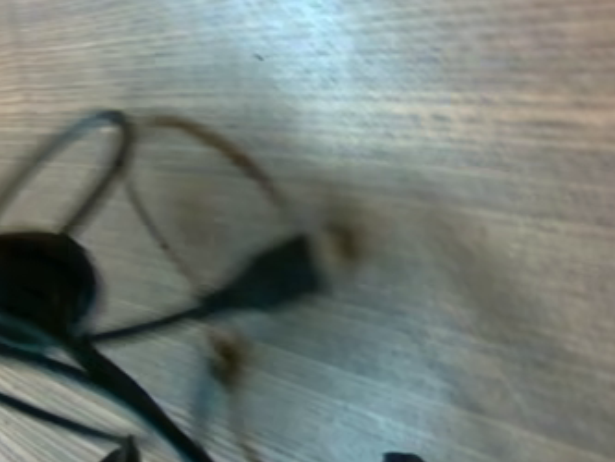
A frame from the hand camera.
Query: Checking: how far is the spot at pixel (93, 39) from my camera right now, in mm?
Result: approximately 259 mm
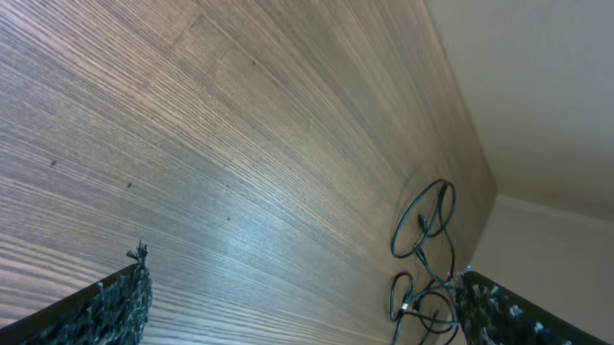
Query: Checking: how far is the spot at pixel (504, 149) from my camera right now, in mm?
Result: approximately 749 mm
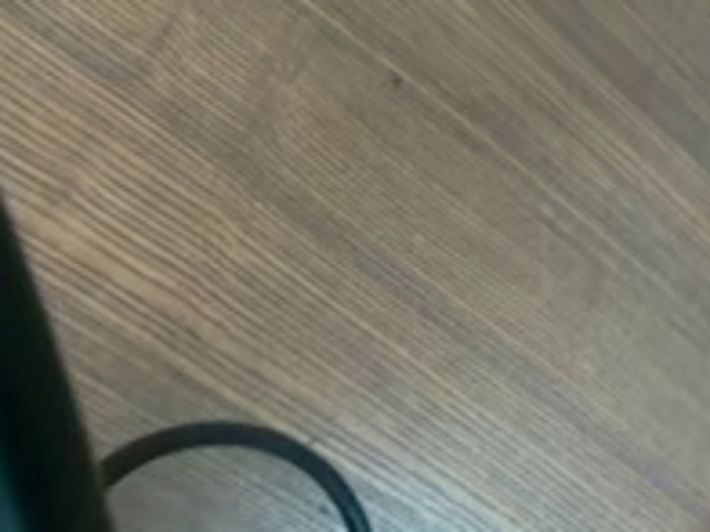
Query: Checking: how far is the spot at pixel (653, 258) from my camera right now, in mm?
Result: approximately 411 mm
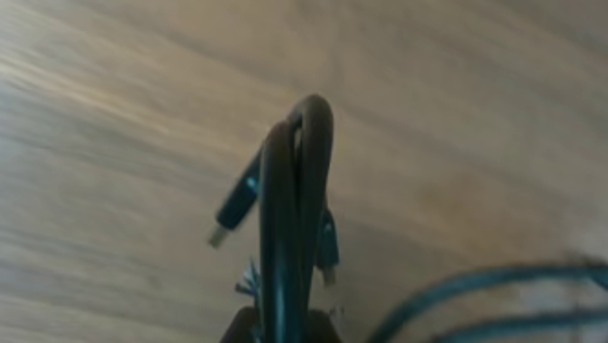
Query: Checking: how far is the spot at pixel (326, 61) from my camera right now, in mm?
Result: approximately 318 mm
